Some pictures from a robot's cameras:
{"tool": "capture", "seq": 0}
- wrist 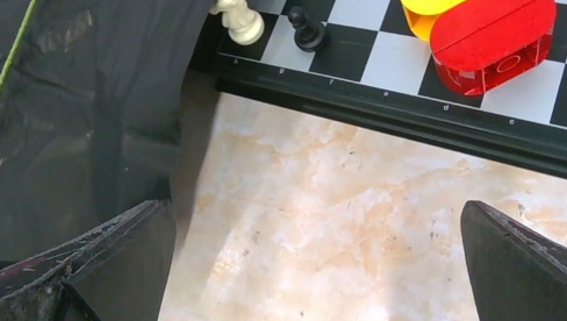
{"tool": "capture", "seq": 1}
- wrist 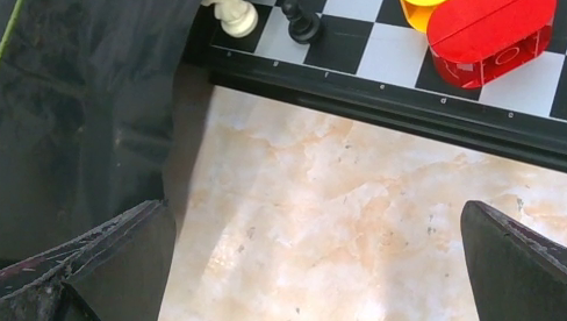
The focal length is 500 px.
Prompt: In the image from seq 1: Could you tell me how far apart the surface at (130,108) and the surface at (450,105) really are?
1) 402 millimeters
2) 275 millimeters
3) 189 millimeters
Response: 3

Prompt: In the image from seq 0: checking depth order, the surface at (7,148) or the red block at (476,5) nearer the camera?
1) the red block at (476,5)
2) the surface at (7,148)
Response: 1

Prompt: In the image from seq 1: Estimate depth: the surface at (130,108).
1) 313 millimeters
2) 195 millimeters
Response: 1

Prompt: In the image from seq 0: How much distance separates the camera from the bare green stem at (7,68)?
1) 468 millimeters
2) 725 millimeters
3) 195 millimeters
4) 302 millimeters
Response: 1

